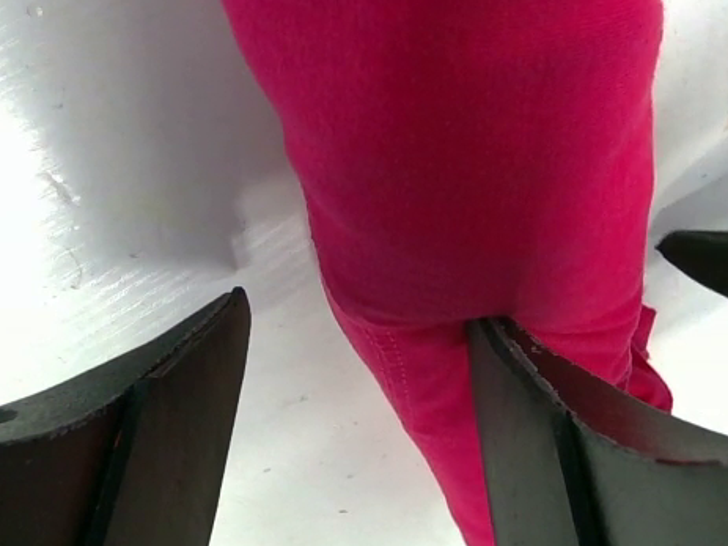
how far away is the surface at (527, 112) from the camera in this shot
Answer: about 4 inches
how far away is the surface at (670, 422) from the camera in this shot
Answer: about 3 inches
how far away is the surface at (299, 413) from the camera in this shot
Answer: about 8 inches
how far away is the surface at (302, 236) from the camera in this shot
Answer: about 6 inches
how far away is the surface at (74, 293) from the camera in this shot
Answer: about 6 inches
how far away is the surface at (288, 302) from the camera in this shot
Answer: about 7 inches
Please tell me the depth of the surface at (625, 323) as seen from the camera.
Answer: about 7 inches
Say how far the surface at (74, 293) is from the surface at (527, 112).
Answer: about 4 inches
